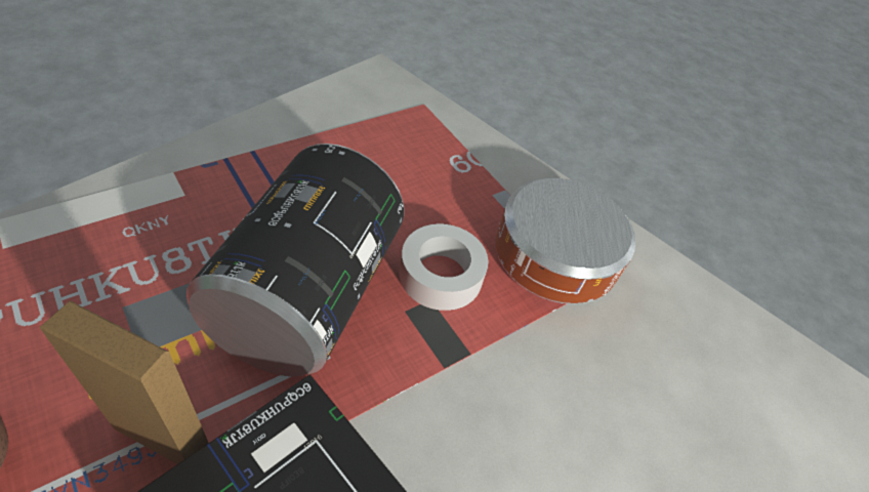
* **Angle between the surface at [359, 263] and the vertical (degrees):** 27°
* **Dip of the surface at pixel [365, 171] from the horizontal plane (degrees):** 24°
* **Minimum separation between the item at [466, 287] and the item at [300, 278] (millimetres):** 8 mm
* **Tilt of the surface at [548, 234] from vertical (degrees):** 90°
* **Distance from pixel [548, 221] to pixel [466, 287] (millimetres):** 69 mm
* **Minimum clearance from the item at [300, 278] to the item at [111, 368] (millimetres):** 40 mm
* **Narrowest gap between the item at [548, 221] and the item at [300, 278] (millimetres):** 65 mm
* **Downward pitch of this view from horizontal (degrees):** 49°
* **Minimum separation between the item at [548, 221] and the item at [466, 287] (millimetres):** 14 mm
